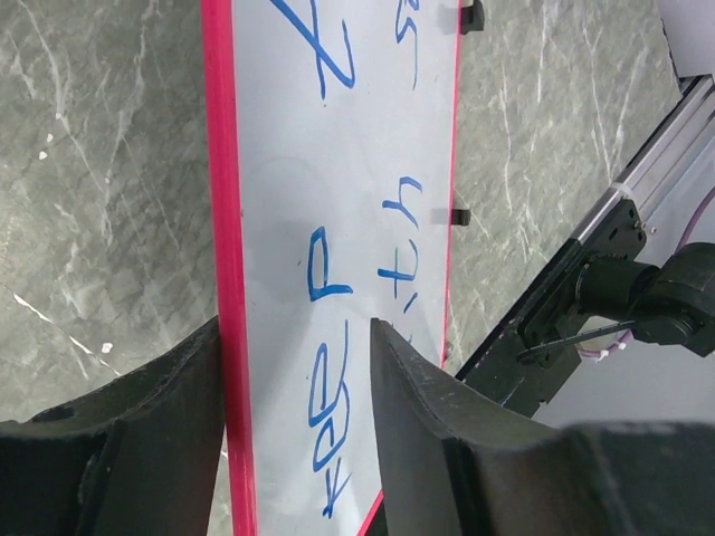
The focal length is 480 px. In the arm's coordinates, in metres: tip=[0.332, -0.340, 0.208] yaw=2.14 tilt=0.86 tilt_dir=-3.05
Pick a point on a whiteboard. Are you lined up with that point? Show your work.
Whiteboard: pixel (332, 217)
Spot straight below the gripper: (295, 323)
Gap right in the picture ≈ 0.021 m
Gap up in the picture ≈ 0.033 m
Picture right, in the arm's axes = (cos(yaw), sin(yaw)) = (cos(2.14), sin(2.14)) = (-0.539, 0.842)
Picture up, in the arm's axes = (-sin(yaw), cos(yaw)) = (-0.842, -0.539)
Move = gap right · picture right + gap up · picture up = 0.021 · (-0.539, 0.842) + 0.033 · (-0.842, -0.539) = (-0.039, 0.000) m
New position = tip + move = (0.332, -0.340) + (-0.039, 0.000) = (0.293, -0.340) m
Length of the move = √((-0.039)² + 0.000²) = 0.039 m
Lined up (within 0.02 m)? 0.039 ≥ 0.02, so no
